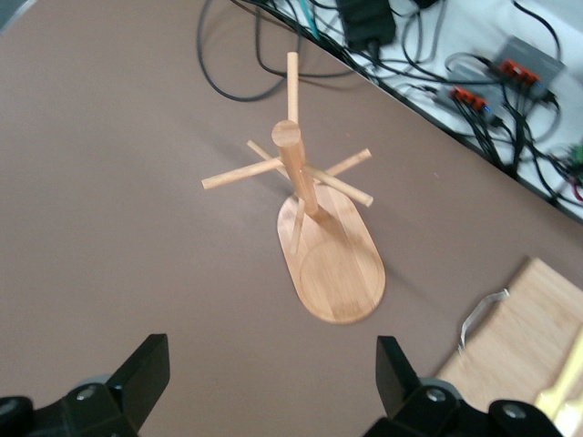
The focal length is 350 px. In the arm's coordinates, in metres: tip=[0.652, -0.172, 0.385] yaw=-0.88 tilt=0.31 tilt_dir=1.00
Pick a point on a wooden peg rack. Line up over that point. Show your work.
Wooden peg rack: pixel (314, 232)
Spot straight below the gripper: (313, 313)
Offset right in the image ≈ 0.006 m
Offset up in the image ≈ 0.123 m
Image right, in the arm's axes = (cos(yaw), sin(yaw)) = (cos(-0.88), sin(-0.88)) = (0.637, -0.771)
Image up, in the arm's axes = (-sin(yaw), cos(yaw)) = (0.771, 0.637)
Move = offset right × image right + offset up × image up = 0.006 × (0.637, -0.771) + 0.123 × (0.771, 0.637) = (0.099, 0.074) m
Target = tip + move = (0.652, -0.172) + (0.099, 0.074) = (0.751, -0.098) m
Length of the move = √(0.099² + 0.074²) = 0.124 m
Lined up to begin with (within 0.02 m)? 0.124 ≥ 0.02, so no
